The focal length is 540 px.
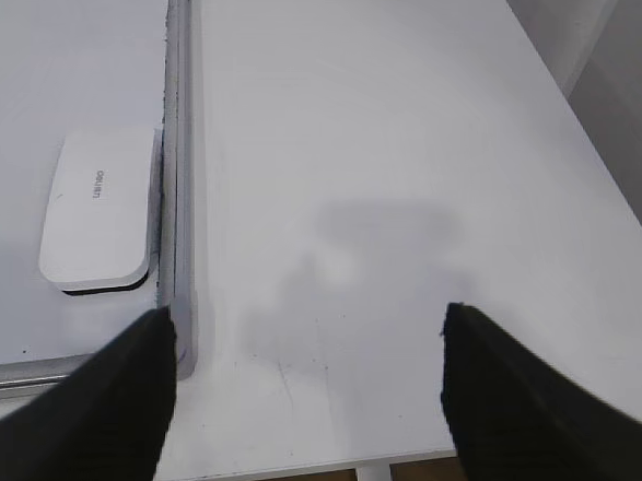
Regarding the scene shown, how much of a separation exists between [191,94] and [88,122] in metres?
0.09

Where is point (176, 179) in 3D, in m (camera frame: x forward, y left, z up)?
(0.389, 0.105, 0.044)

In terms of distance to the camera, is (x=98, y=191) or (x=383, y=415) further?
(x=98, y=191)

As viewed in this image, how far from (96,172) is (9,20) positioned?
26.3 cm

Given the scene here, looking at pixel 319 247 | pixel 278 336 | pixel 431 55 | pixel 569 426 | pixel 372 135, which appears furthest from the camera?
pixel 431 55

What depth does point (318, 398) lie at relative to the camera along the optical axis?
0.31 m

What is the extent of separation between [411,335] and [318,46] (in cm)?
29.6

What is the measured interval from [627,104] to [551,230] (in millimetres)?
303

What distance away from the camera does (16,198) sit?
1.229ft

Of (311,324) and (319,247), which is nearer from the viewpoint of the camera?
(311,324)

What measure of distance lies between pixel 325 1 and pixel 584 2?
12.36 inches

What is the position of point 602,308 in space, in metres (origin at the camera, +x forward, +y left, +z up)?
(0.349, -0.179, -0.044)

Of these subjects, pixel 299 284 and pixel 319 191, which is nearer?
pixel 299 284

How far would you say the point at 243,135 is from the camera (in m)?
0.43

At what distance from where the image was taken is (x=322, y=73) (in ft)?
1.56

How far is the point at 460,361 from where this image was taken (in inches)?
4.26

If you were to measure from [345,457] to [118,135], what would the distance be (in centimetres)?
26.1

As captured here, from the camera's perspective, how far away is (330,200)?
0.39 metres

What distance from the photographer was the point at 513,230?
15.06 inches

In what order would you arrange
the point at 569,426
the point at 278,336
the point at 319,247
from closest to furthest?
the point at 569,426, the point at 278,336, the point at 319,247

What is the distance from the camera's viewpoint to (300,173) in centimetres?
40.8

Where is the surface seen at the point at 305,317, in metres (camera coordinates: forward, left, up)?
(0.339, 0.010, -0.049)

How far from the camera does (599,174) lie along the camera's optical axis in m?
0.42
